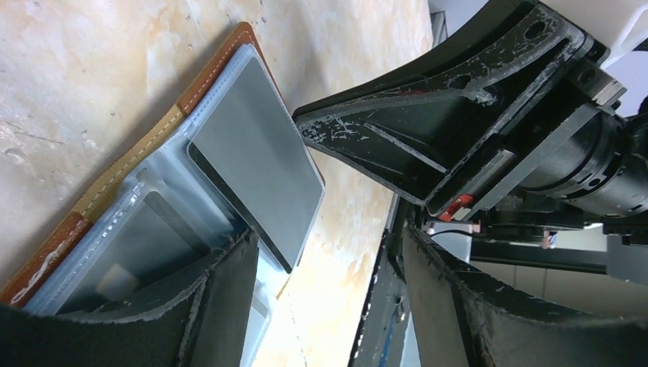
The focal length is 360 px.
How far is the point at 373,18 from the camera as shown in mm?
296

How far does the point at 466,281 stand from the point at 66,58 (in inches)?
4.65

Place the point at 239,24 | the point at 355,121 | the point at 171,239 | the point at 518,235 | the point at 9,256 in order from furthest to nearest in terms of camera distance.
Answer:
the point at 518,235, the point at 355,121, the point at 239,24, the point at 171,239, the point at 9,256

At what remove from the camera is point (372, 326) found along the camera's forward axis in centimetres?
30.6

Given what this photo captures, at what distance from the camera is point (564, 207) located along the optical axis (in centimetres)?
30.5

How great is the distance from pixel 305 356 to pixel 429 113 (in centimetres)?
15.2

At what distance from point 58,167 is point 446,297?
0.11 m

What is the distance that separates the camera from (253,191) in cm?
14.8

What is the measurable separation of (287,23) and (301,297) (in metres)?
0.15

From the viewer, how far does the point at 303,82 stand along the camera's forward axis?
203mm

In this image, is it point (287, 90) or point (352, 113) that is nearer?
point (352, 113)

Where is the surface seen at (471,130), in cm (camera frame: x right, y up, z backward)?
(6.9, 2.5, -16.9)

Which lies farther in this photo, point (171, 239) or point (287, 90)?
point (287, 90)

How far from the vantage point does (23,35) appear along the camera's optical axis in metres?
0.09

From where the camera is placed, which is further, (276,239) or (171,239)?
(276,239)

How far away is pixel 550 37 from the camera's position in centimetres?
13.5

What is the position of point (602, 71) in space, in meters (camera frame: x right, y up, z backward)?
(0.104, 0.042, -0.133)

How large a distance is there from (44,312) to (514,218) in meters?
0.33

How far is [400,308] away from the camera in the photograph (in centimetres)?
35.3

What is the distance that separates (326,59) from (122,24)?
0.14 meters

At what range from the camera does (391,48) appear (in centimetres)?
34.0

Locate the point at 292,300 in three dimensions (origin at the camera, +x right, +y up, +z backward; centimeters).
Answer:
(-1.7, -6.3, -19.7)

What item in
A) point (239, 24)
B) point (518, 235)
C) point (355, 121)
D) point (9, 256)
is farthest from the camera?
point (518, 235)
